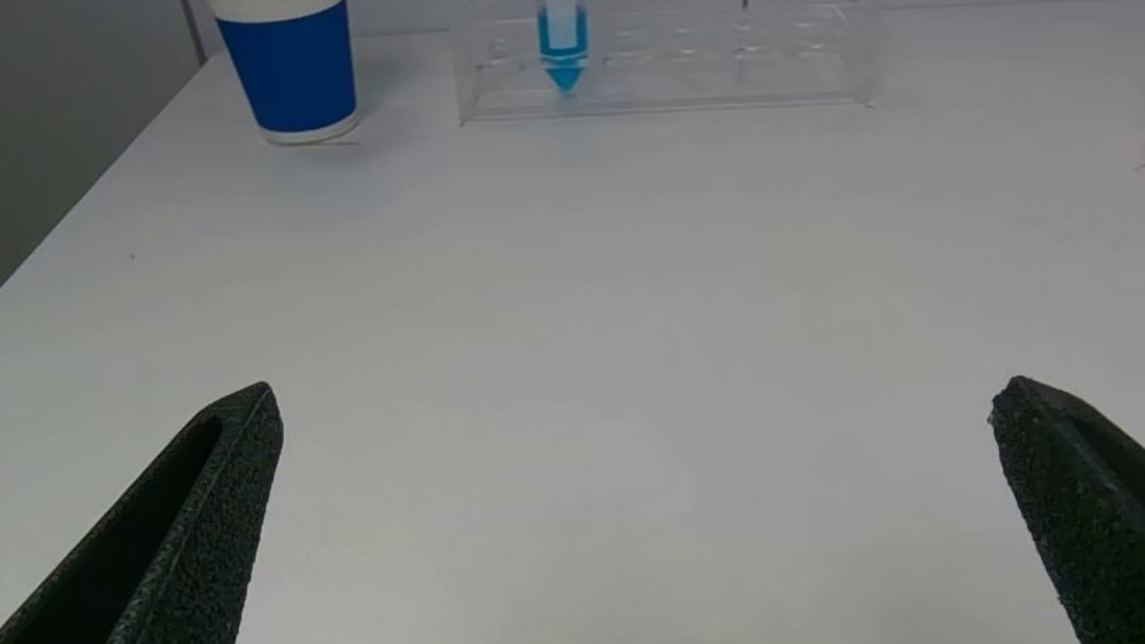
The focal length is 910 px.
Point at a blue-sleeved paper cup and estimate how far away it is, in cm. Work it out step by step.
Pixel: (291, 40)
Opposite edges: (226, 45), (350, 34)
Size in pixels = sqrt((350 - 226)^2 + (45 - 34)^2) = 124 px
Physical size ≈ 6.6 cm
Depth = focal length * physical size / size in pixels = 910 * 6.6 / 124 = 48.4 cm
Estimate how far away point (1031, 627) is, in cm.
24.9
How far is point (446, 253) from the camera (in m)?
0.418
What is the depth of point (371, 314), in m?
0.382
